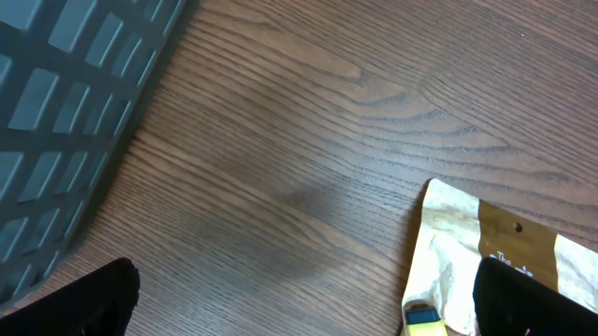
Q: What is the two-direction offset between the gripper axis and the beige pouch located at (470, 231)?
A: Right: 0.128 metres / down: 0.070 metres.
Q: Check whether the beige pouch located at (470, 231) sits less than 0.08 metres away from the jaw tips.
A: No.
